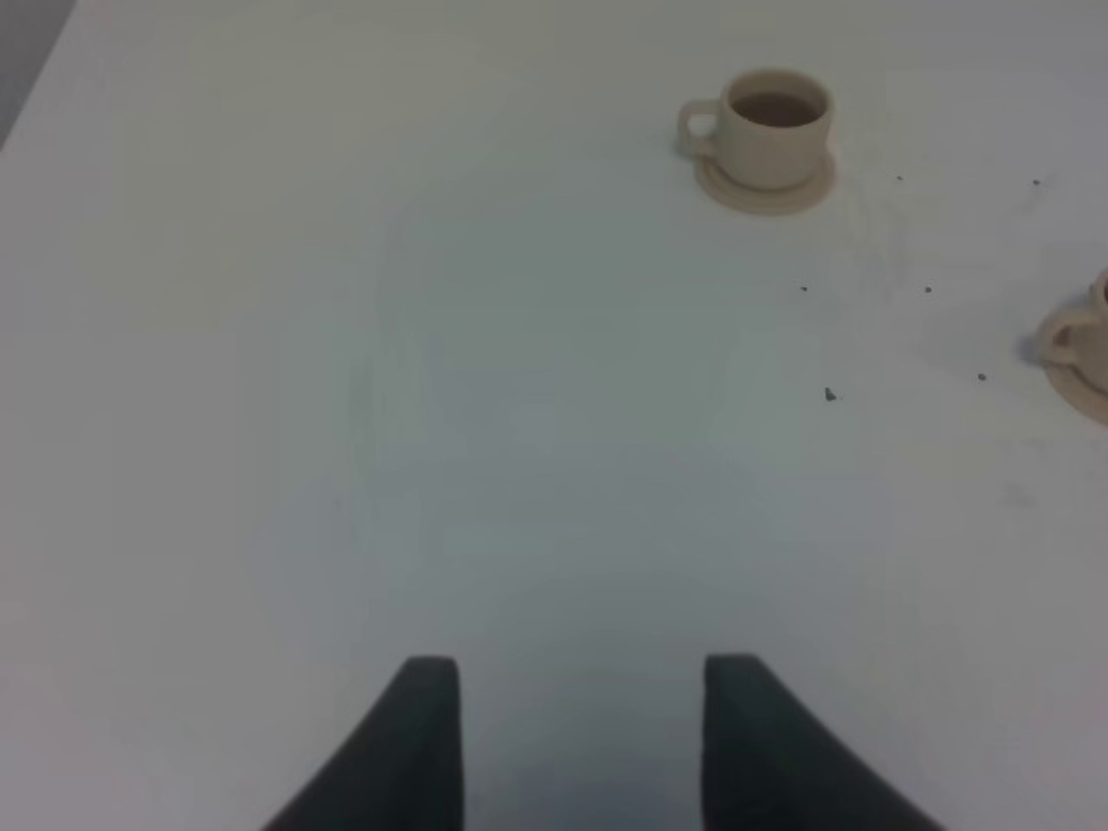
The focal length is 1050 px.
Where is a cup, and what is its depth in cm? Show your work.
Position in the image: (767, 142)
Endpoints: (755, 71), (755, 189)
Span in pixels = 189 - 71 = 118 px
Actual span ~ 5.9 cm
Distance = focal length * actual span / span in pixels = 1050 * 5.9 / 118 = 52.5 cm
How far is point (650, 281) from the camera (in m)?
0.51
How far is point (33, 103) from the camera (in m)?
0.59
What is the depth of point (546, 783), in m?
0.36
